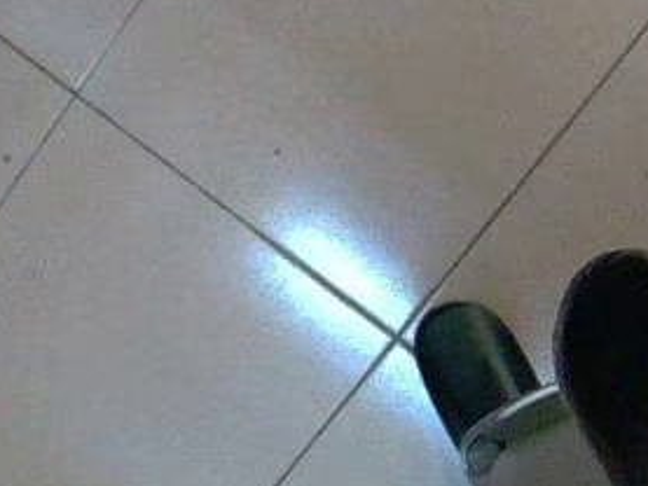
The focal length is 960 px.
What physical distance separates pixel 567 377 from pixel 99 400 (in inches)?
24.23

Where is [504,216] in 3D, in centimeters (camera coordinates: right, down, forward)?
(12.0, -1.8, 66.1)

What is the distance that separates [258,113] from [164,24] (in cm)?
9.1

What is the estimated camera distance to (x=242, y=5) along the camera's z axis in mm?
655

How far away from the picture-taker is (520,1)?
64.7cm

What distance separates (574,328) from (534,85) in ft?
1.865

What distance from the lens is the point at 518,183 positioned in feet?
2.159

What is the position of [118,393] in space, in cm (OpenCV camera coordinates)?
(-15.1, 11.0, 68.4)

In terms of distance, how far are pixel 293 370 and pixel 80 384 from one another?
157mm

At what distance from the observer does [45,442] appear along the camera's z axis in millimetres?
687

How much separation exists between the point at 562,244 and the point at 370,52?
0.182 meters

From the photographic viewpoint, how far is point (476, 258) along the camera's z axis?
0.665 m

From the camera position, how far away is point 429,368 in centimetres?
66.7

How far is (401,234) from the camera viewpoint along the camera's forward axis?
2.186 ft

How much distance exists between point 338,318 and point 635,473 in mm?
582

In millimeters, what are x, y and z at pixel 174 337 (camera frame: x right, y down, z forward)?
(-108, 68, 680)

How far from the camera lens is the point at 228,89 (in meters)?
0.661

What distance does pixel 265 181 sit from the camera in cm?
66.7
